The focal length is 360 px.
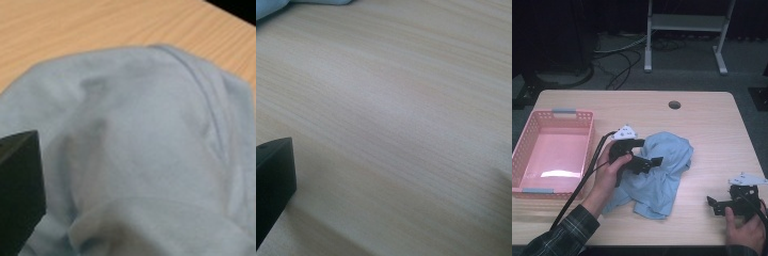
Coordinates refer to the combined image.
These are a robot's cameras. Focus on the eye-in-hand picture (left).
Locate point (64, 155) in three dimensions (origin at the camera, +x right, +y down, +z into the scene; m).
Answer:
(-0.026, 0.011, 0.155)

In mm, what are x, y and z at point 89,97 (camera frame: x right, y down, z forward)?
(-18, -14, 174)

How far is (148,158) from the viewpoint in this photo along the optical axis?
5.16 inches

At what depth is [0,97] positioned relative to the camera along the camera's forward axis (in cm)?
18.4

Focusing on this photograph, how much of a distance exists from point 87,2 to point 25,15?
0.235ft

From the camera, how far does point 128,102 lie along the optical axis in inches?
5.98

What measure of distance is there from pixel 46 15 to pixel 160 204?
28.1cm

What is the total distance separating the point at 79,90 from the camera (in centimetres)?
18.4

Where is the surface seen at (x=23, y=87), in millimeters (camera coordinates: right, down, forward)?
(-51, -20, 185)

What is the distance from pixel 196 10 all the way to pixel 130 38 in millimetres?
123

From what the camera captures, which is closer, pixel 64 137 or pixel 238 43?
pixel 64 137

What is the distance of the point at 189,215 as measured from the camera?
111 mm

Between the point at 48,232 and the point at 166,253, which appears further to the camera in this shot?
the point at 48,232

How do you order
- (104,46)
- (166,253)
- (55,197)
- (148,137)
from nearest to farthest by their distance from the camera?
(166,253) < (148,137) < (55,197) < (104,46)

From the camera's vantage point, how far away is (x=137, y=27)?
0.36 meters

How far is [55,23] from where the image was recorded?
33.8 cm

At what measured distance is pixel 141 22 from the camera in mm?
371

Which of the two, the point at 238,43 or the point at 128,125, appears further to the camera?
the point at 238,43

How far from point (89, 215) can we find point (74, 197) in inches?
0.96

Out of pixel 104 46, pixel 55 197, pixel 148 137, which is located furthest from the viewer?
pixel 104 46

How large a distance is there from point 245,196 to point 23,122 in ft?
0.38

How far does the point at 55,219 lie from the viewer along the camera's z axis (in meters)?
0.16
